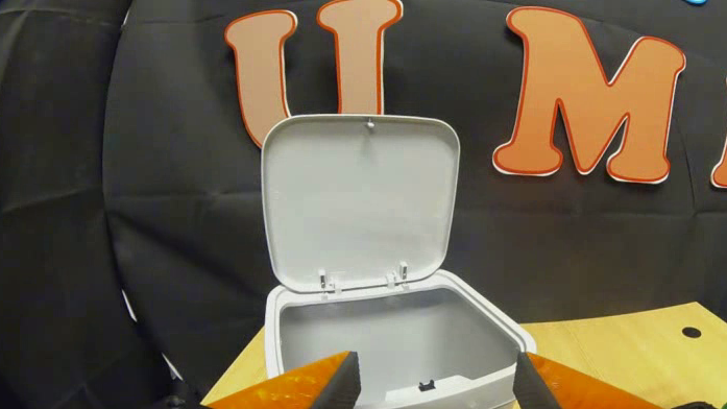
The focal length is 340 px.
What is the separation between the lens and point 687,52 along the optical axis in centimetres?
34.6

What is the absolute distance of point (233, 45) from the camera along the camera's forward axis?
50.3 cm

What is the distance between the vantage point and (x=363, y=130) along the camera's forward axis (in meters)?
0.32

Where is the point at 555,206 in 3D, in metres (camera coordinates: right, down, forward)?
(0.333, 0.004, 0.516)

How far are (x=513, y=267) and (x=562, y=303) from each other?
0.579 ft

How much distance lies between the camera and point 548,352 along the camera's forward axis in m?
0.55

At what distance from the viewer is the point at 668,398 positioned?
30.7cm

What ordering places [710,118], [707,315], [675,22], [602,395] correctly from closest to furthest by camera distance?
1. [602,395]
2. [675,22]
3. [710,118]
4. [707,315]

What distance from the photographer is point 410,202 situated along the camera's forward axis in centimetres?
36.2

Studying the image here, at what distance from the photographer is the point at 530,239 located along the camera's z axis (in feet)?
1.80

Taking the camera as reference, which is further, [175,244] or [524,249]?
[175,244]

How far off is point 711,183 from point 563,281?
1.442ft

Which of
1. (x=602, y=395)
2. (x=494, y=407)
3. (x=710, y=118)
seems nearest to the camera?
(x=602, y=395)

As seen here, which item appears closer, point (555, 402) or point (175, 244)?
point (555, 402)

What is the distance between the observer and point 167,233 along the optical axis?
0.63 metres

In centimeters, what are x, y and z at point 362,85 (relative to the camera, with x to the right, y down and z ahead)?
(-0.8, -20.2, 47.5)

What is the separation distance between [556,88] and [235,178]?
1.910ft

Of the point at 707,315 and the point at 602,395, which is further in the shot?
the point at 707,315

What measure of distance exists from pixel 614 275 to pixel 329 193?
2.073 ft

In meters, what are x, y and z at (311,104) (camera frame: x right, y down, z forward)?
(-0.090, -0.181, 0.519)

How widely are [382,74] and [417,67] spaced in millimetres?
56

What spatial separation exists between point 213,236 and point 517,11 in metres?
0.72

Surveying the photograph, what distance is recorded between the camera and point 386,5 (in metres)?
0.41
